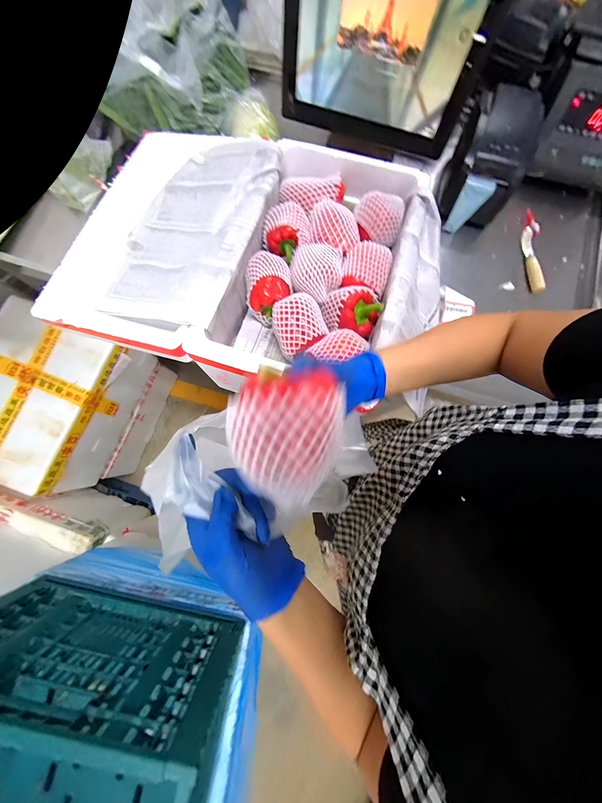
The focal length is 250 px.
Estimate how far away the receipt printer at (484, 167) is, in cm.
60.3
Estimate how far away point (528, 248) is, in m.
0.62
